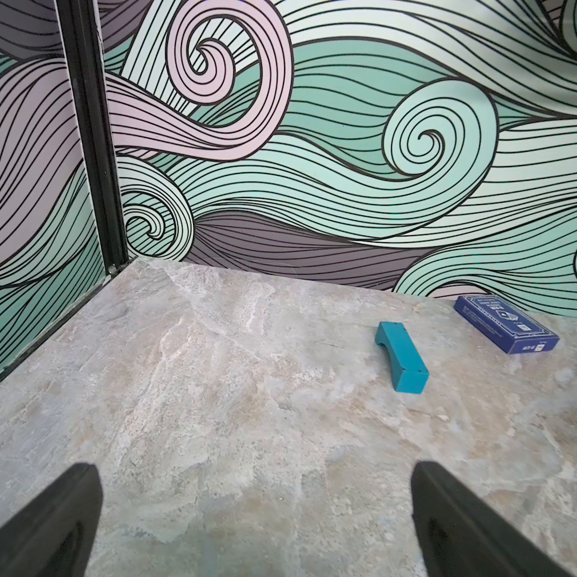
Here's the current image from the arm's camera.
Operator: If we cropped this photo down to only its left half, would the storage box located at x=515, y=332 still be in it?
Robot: no
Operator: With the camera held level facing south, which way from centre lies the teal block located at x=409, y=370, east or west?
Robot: west
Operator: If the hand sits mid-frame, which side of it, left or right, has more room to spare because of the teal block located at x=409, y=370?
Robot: left
